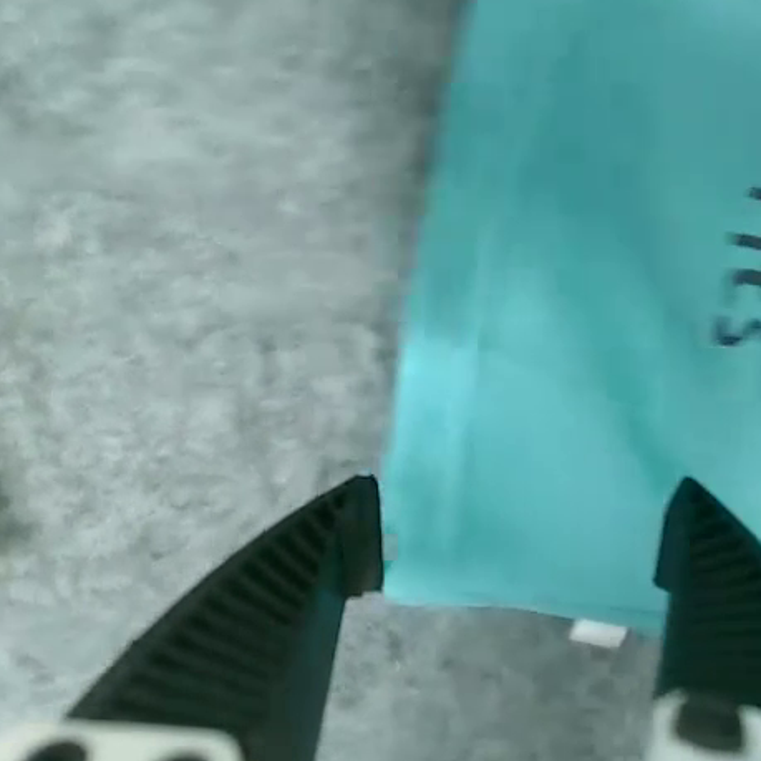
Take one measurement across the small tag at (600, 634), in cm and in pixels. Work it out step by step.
Actual span ≈ 1.5 cm
Endpoints: (572, 628), (624, 640)
Span in the image = √((624 - 572)² + (640 - 628)²) = 53 px
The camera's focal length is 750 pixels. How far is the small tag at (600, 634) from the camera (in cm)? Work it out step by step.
Distance = focal length · actual span / span in the image = 750 · 1.5 / 53 = 21.2 cm
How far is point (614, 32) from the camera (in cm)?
13.9
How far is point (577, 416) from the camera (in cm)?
16.9
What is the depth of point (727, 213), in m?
0.150
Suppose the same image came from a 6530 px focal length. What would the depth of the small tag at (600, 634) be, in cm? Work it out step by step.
Distance = focal length · actual span / span in the image = 6530 · 1.5 / 53 = 184.8 cm
